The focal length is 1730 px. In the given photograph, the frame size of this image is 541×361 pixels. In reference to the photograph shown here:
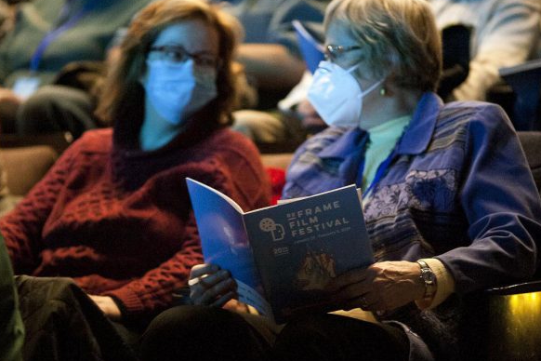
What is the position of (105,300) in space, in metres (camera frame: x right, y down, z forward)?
(-0.39, 0.28, 4.07)

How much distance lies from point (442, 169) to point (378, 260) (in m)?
0.25

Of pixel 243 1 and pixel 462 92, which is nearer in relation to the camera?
pixel 462 92

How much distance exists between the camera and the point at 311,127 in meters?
5.57

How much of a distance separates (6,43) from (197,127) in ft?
13.5

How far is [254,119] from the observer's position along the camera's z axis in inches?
233

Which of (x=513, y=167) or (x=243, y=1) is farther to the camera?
(x=243, y=1)

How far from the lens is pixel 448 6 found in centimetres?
616

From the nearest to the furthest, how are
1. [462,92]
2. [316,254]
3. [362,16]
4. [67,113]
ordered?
[316,254], [362,16], [462,92], [67,113]

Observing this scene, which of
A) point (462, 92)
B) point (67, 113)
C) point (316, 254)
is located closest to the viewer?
point (316, 254)

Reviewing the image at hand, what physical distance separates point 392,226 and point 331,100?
50 cm

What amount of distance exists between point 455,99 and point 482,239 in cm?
190

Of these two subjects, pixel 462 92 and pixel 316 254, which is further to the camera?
pixel 462 92

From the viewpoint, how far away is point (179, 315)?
11.4 feet

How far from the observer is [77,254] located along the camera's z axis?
14.6ft

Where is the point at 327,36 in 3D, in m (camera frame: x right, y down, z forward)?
(0.13, -0.33, 4.02)

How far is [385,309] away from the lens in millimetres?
3220

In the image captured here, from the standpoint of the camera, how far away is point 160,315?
3584mm

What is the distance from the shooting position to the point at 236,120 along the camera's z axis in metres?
5.89

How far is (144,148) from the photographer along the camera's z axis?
4871mm

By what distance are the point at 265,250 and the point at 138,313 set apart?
1054 millimetres

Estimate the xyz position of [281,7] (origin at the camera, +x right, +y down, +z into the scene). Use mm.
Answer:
(43, -687, 6895)

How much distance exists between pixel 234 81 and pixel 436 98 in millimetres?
1311
